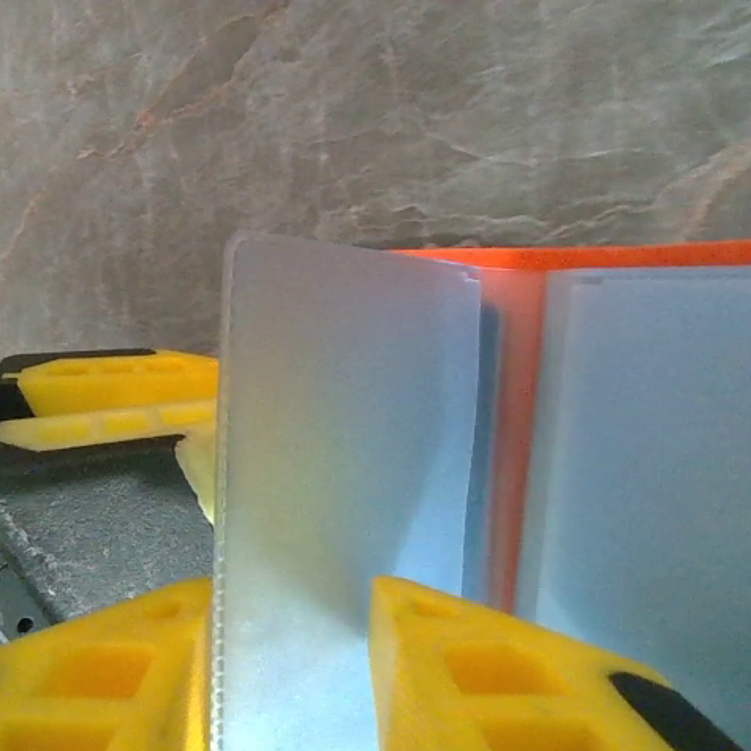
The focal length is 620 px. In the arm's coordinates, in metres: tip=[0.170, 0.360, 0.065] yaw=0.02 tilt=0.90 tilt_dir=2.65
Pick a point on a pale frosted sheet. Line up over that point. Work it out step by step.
Pale frosted sheet: pixel (337, 396)
Where the gripper would land: (298, 606)
Offset right in the picture ≈ 0.004 m
Offset up in the picture ≈ 0.032 m
Picture right, in the arm's axes = (cos(yaw), sin(yaw)) = (cos(0.02), sin(0.02)) = (1.000, 0.020)
Picture up, in the arm's axes = (-sin(yaw), cos(yaw)) = (-0.020, 1.000)
Move = offset right · picture right + offset up · picture up = 0.004 · (1.000, 0.020) + 0.032 · (-0.020, 1.000) = (0.003, 0.032) m
Goal = tip + move = (0.170, 0.360) + (0.003, 0.032) = (0.173, 0.392) m
Distance to move = √(0.003² + 0.032²) = 0.032 m
Lined up before the move (within 0.02 m)? 0.032 ≥ 0.02, so no
